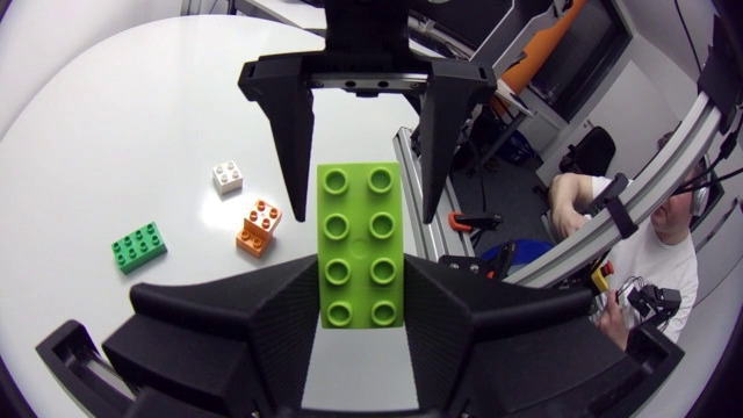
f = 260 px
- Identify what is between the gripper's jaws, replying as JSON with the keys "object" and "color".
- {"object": "toy building brick", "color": "lime green"}
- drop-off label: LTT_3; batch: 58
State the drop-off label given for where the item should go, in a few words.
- LTT_3
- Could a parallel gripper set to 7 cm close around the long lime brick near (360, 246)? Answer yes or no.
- yes
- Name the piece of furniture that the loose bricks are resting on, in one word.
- Table
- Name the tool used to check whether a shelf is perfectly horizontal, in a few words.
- A spirit level
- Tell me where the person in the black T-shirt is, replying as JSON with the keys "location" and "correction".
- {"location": "right side of the photo", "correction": "the person's T-shirt is white, not black"}
